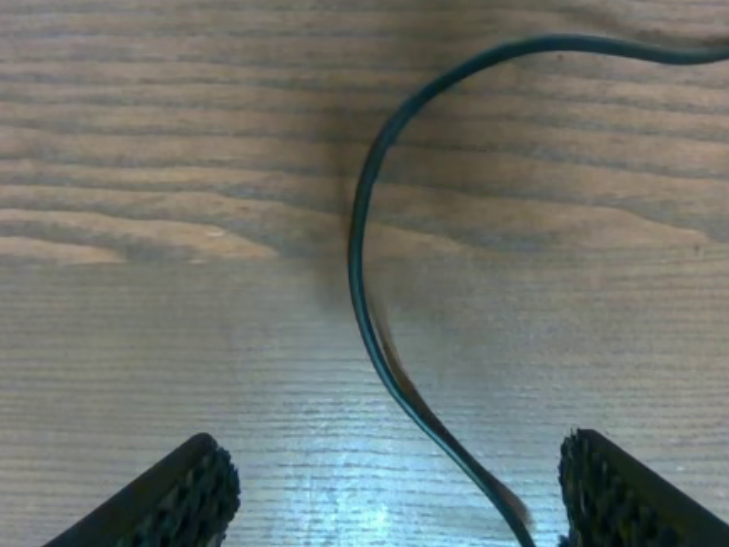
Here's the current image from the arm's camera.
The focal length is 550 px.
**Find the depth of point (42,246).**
8.6 inches

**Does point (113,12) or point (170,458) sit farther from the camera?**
point (113,12)

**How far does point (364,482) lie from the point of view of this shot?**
8.0 inches

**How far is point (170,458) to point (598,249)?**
6.6 inches

